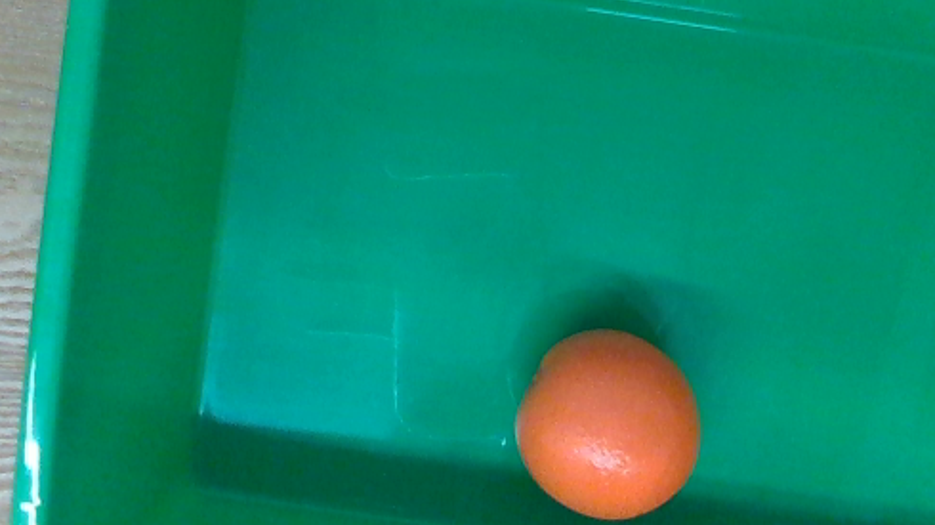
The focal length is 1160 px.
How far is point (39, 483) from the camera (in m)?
0.366
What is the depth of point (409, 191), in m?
0.487
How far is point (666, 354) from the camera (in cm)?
49.7
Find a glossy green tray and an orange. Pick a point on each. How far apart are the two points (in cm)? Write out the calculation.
Glossy green tray: pixel (407, 123), depth: about 48.3 cm
Orange: pixel (605, 422), depth: about 43.1 cm
Difference in the image plane: about 13.5 cm
Depth difference = 48.3 - 43.1 = 5.2 cm
Straight-line distance = sqrt(difference in the image plane^2 + depth difference^2) = sqrt(13.5^2 + 5.2^2) = 14.5 cm
